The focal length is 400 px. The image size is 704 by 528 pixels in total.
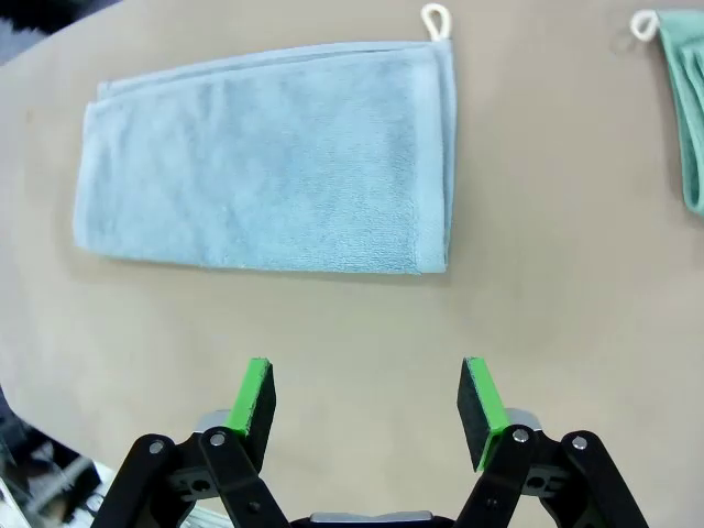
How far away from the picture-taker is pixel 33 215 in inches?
15.33

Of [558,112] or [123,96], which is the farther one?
[123,96]

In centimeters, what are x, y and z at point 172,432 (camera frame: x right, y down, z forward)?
(-21.0, 18.5, 40.2)

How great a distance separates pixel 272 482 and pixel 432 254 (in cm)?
29.7

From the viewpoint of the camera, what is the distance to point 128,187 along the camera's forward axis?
340mm

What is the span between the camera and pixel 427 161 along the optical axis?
27.3 centimetres

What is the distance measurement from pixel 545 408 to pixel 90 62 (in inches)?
22.22

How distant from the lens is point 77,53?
32.5 centimetres

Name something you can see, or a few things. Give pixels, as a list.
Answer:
- folded green towel [684, 99]

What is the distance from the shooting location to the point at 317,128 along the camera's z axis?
0.29 meters

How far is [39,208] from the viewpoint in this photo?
384 mm

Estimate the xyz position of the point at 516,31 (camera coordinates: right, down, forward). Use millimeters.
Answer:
(119, -177, 238)

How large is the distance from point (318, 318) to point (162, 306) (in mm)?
164

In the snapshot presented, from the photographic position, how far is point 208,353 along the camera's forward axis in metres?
0.36

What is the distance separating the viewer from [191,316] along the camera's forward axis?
13.95 inches

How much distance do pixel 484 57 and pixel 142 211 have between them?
12.77 inches

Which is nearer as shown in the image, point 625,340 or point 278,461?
point 625,340
